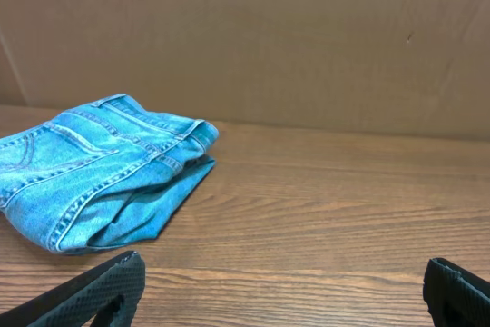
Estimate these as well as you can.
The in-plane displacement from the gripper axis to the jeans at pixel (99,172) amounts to 19.8 cm left and 7.1 cm down.
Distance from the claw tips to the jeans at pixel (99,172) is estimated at 29.2 cm.
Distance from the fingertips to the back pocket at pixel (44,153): 38.8 cm.
